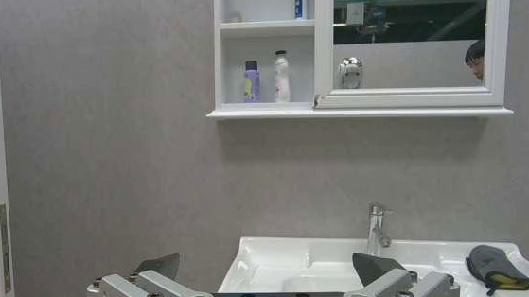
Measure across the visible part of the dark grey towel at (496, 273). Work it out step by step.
Real size ≈ 13.7 cm
Opposite edges: (473, 249), (511, 289)
Size in pixels = √((511 - 473)² + (289 - 249)²) = 55 px
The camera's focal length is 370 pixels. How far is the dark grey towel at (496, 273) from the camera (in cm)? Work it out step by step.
Distance from the camera = focal length × real size / size in pixels = 370 × 13.7 / 55 = 92.2 cm
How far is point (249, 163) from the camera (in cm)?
115.2
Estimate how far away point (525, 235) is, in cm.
106.9
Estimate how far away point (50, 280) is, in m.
1.291
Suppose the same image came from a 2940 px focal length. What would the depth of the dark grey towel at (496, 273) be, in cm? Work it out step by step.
Distance from the camera = focal length × real size / size in pixels = 2940 × 13.7 / 55 = 732.3 cm
